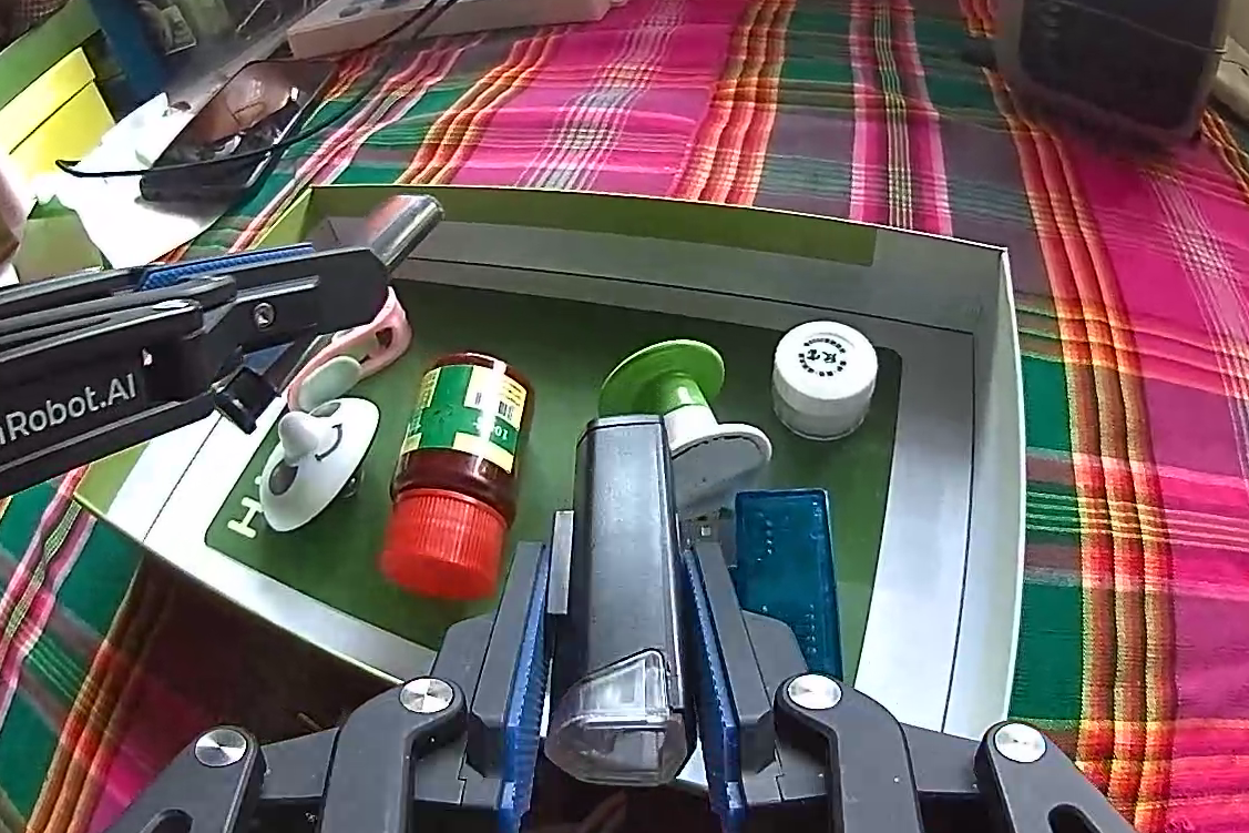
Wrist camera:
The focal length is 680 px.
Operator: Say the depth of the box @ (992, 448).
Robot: ~0.149 meters.
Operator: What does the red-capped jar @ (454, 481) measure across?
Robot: ~0.028 meters.
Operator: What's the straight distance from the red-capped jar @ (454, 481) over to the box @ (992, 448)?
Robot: ~0.129 meters.
